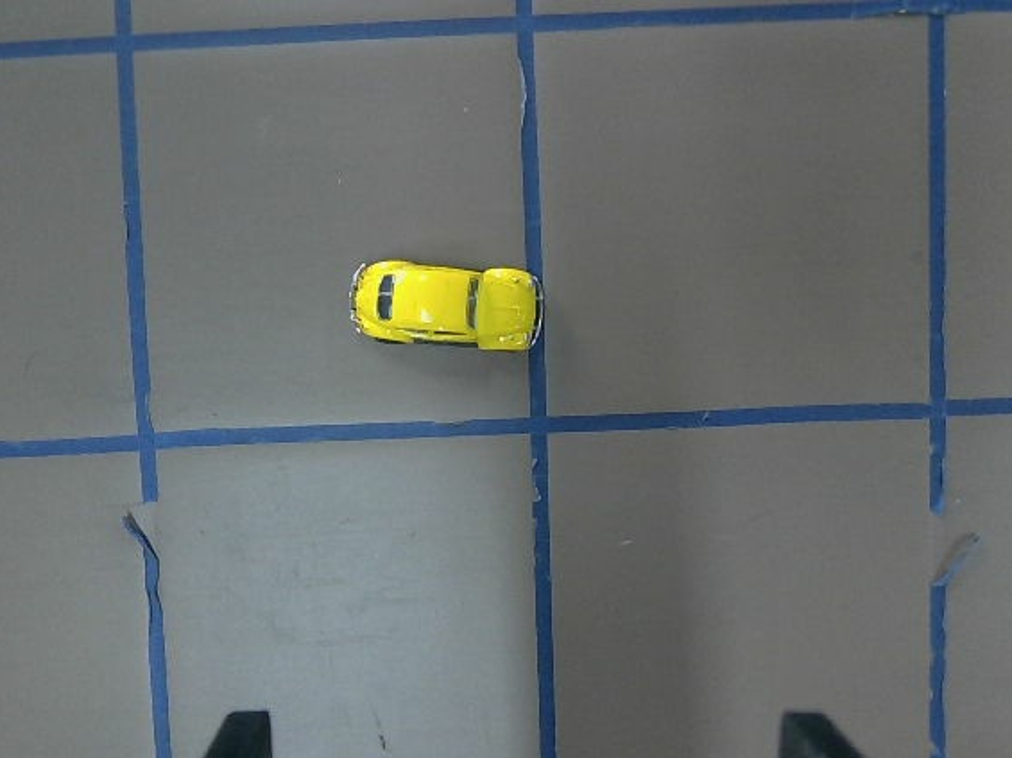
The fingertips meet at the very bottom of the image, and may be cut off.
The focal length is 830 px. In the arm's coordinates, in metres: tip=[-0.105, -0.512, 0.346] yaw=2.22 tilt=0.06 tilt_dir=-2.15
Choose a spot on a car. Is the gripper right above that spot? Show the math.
Car: pixel (445, 305)
Spot straight below the gripper: (487, 500)
Error right in the image ≈ -0.024 m
Error up in the image ≈ 0.115 m
Image right, in the arm's axes = (cos(yaw), sin(yaw)) = (cos(2.22), sin(2.22)) = (-0.605, 0.797)
Image up, in the arm's axes = (-sin(yaw), cos(yaw)) = (-0.797, -0.605)
Move = error right × image right + error up × image up = -0.024 × (-0.605, 0.797) + 0.115 × (-0.797, -0.605) = (-0.077, -0.089) m
Goal = tip + move = (-0.105, -0.512) + (-0.077, -0.089) = (-0.182, -0.601) m
Length of the move = √((-0.077)² + (-0.089)²) = 0.118 m
Lined up (within 0.02 m)? 0.118 ≥ 0.02, so no
